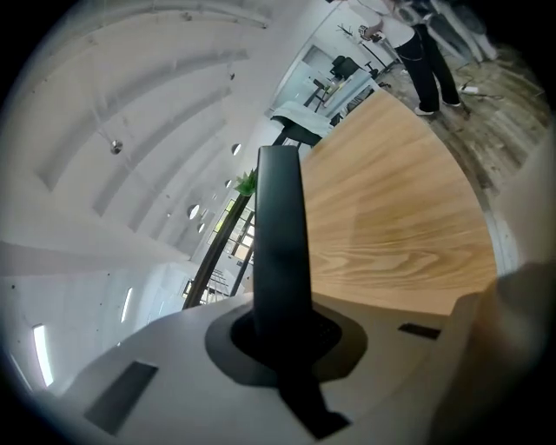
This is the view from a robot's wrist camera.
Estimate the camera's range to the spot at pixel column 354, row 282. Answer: 20.3 cm
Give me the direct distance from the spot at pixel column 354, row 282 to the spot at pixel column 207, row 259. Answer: 72.0 cm
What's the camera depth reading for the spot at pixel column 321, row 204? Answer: 42.8 cm
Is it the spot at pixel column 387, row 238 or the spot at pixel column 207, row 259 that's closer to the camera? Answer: The spot at pixel column 387, row 238
